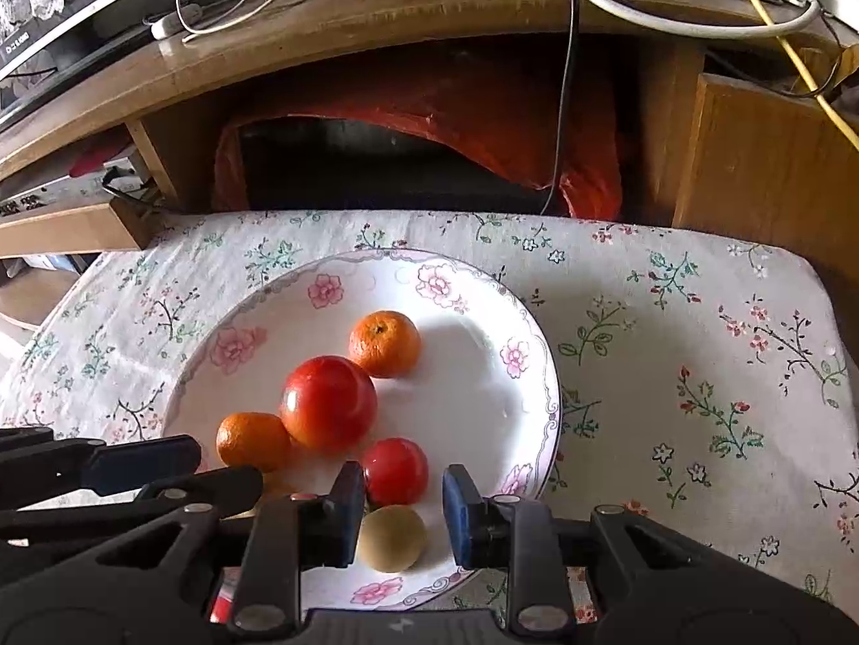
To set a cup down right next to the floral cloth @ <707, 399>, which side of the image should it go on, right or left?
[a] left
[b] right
[b]

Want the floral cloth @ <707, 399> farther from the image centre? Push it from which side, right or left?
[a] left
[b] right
[a]

